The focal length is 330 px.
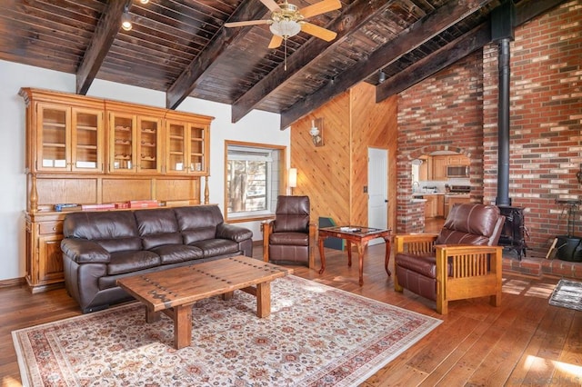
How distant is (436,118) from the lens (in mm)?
6453

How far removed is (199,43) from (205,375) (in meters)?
3.89

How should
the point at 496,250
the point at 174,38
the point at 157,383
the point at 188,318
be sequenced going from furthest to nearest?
the point at 174,38 → the point at 496,250 → the point at 188,318 → the point at 157,383

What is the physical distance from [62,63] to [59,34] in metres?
0.56

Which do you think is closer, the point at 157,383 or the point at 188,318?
the point at 157,383

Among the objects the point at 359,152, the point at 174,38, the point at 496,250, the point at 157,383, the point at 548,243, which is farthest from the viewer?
the point at 359,152

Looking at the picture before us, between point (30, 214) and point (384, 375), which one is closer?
point (384, 375)

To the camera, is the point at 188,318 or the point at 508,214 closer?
the point at 188,318

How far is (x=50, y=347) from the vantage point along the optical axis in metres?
2.58

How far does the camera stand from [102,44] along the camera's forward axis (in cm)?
363

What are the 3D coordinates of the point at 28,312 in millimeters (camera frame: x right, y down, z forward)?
(-2598, 1175, 3289)

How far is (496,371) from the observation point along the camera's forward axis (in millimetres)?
2283

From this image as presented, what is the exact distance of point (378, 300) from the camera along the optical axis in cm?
364

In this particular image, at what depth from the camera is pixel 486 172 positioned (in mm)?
5496

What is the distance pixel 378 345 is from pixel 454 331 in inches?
30.4

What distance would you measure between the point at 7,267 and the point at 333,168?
5040mm

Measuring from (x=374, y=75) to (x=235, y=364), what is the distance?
553 centimetres

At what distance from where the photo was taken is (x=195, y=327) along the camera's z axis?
293 cm

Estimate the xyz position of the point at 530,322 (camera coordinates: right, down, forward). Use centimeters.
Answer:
(221, 120, 306)

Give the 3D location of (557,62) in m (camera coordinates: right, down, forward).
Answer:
(3.87, -1.91, 4.82)

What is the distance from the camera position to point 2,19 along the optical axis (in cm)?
342

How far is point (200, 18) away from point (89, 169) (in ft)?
7.79

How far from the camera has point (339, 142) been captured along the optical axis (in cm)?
619
